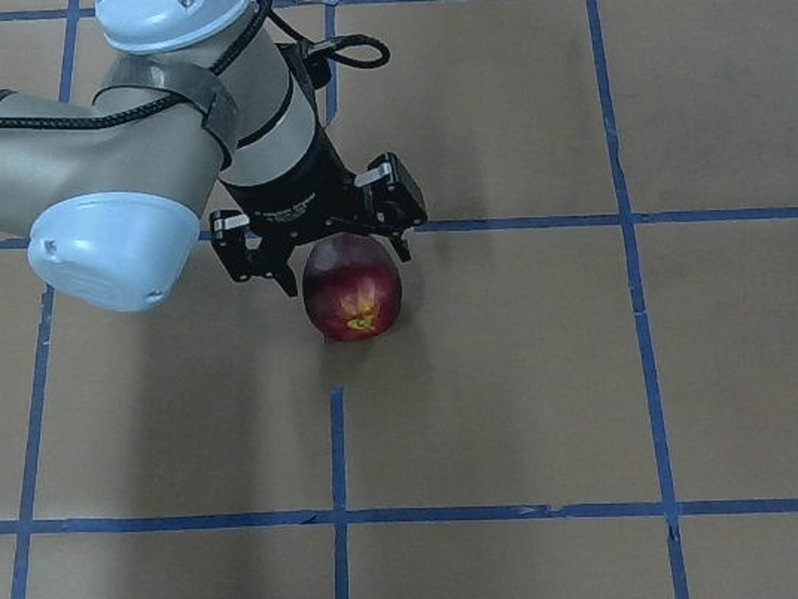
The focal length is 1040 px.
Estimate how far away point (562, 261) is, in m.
0.863
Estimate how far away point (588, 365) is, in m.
0.827
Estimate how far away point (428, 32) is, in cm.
95.7
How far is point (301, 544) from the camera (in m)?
0.776
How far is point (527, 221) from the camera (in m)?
0.876
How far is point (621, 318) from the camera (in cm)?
83.6
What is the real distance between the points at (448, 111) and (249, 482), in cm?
37.0
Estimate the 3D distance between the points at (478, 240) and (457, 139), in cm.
9.9
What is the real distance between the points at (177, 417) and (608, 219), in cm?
39.2
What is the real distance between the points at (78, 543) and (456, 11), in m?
0.572
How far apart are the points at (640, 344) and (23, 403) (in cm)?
49.6
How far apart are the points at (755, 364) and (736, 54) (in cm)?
29.4
